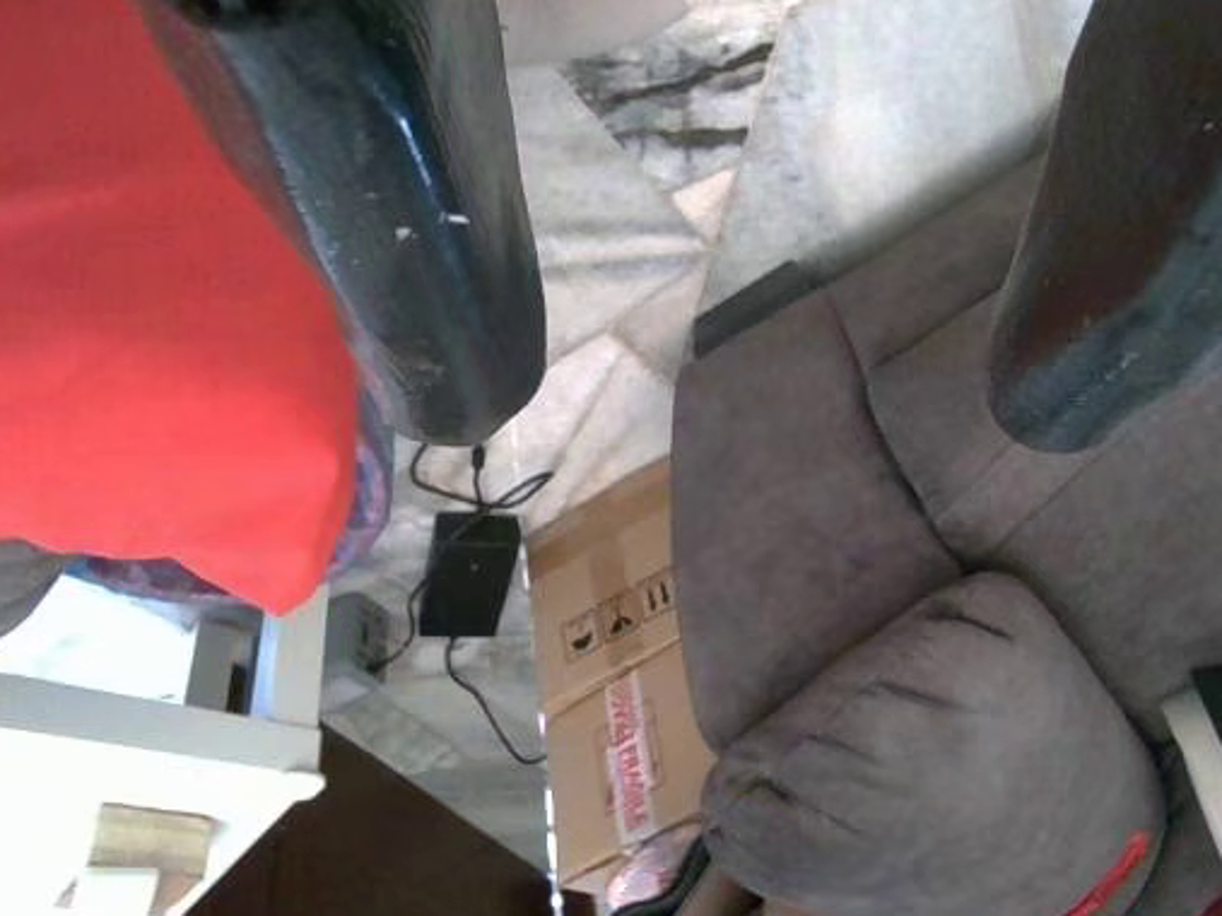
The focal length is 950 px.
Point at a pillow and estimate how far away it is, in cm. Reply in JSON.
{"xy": [953, 796], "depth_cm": 61.1}
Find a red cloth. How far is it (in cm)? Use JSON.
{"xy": [133, 379], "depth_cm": 29.7}
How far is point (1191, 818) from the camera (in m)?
0.884
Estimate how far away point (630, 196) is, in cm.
89.3
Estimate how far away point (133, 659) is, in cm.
118.2
